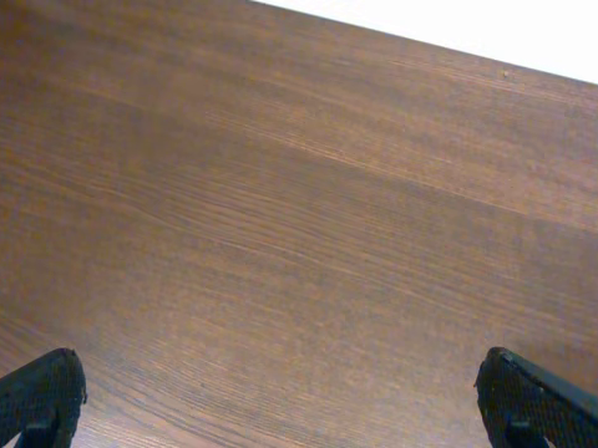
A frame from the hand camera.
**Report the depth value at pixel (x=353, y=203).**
14.9 inches

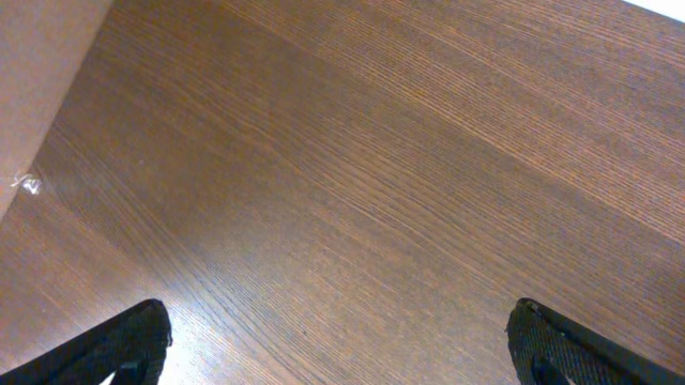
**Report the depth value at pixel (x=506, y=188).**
11.4 inches

